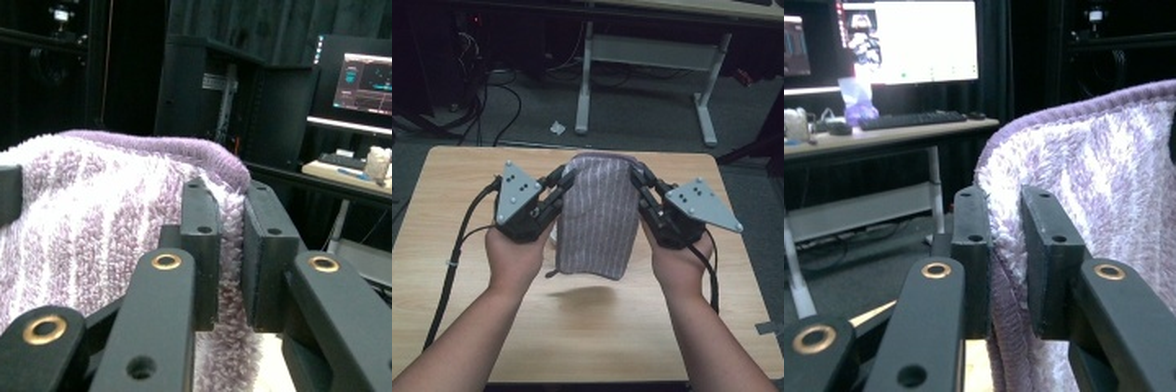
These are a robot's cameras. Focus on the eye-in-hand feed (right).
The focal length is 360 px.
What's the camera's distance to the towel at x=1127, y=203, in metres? approx. 0.146 m
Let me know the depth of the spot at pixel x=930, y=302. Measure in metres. approx. 0.058 m
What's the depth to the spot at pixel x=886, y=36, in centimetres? approx. 153.8 cm
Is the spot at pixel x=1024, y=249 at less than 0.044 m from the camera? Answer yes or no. no
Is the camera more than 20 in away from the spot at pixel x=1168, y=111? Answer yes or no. no
